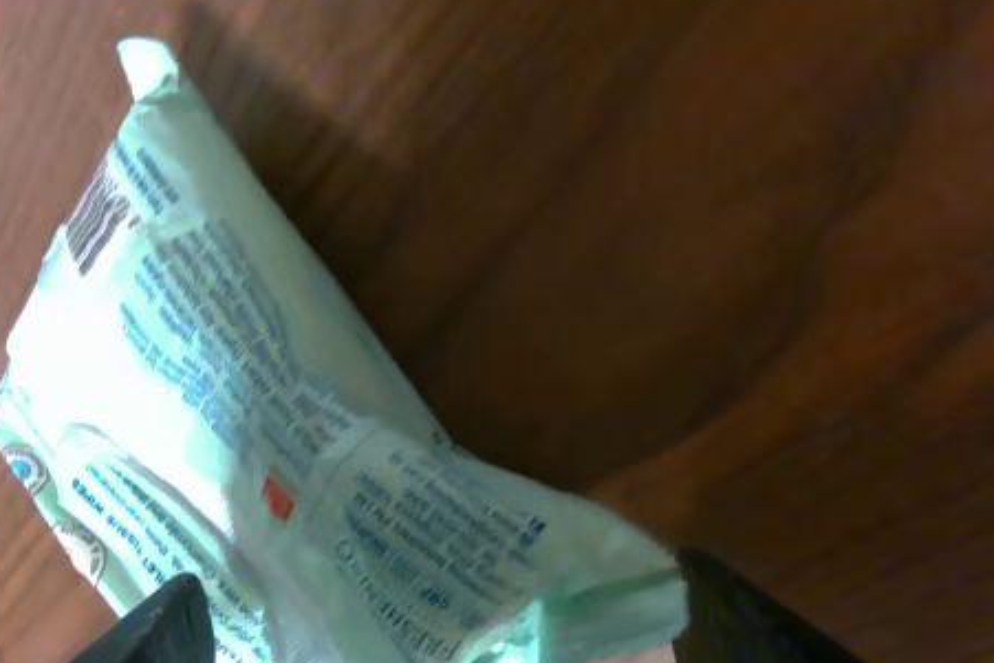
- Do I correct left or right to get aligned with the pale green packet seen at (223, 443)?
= left
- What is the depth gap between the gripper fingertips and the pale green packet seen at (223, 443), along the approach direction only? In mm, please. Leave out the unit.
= 10
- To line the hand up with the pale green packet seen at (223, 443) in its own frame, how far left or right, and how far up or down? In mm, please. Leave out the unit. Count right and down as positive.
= (-26, -22)
